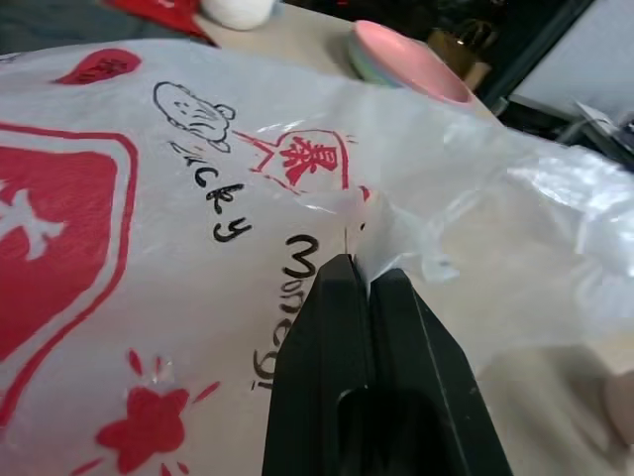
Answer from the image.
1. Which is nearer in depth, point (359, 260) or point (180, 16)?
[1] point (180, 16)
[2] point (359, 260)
[2] point (359, 260)
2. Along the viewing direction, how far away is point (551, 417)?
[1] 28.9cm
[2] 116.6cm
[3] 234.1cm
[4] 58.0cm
[1] 28.9cm
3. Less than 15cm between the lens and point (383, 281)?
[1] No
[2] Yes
[2] Yes
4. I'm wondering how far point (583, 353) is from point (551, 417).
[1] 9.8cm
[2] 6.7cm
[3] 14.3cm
[1] 9.8cm
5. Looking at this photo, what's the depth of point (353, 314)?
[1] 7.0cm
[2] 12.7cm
[1] 7.0cm
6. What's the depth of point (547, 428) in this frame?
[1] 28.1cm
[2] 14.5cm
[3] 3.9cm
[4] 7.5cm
[1] 28.1cm
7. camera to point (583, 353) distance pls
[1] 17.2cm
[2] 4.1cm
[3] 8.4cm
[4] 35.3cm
[4] 35.3cm
